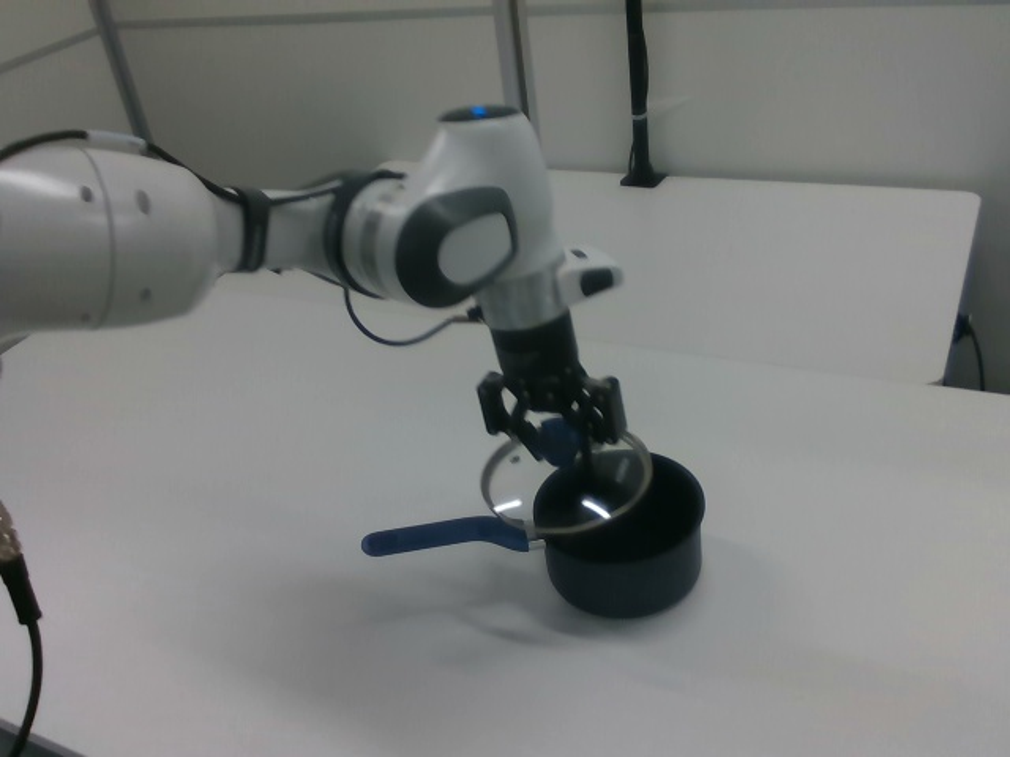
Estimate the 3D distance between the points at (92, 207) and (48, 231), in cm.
2.8
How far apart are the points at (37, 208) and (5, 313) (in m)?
0.060
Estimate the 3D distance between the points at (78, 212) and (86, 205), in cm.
0.6
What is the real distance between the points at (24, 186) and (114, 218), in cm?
4.8
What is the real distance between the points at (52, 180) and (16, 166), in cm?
2.0
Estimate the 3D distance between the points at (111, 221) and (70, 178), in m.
0.031
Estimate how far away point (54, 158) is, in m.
0.546
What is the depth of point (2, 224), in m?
0.511
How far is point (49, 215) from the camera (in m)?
0.524
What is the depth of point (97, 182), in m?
0.547
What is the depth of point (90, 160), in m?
0.558
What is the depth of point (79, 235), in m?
0.533
